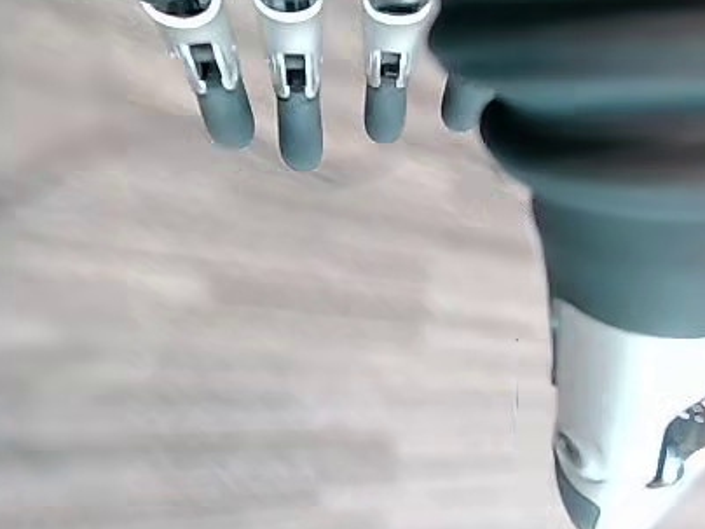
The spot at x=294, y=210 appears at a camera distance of 59.3cm.
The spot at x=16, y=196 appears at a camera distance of 48.5cm.
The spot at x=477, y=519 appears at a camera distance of 74.8cm.
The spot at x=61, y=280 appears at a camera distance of 50.6cm.
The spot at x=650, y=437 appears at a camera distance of 8.7cm.
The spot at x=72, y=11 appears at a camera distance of 48.2cm.
